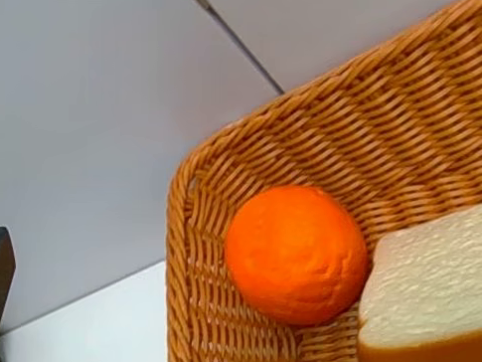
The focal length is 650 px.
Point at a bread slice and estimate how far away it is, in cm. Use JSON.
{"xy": [440, 327], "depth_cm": 23.9}
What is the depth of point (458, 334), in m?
0.23
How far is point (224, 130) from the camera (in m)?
0.38
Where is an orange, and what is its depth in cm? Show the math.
Position in the image: (295, 238)
Opposite edges: (255, 195), (337, 314)
Apparent size = √((337 − 255)² + (314 − 195)²) = 145 px
Actual size ≈ 7.7 cm
Depth = focal length × actual size / apparent size = 650 × 7.7 / 145 = 34.5 cm
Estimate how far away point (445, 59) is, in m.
0.33
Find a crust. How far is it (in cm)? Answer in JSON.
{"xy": [467, 359], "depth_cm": 22.9}
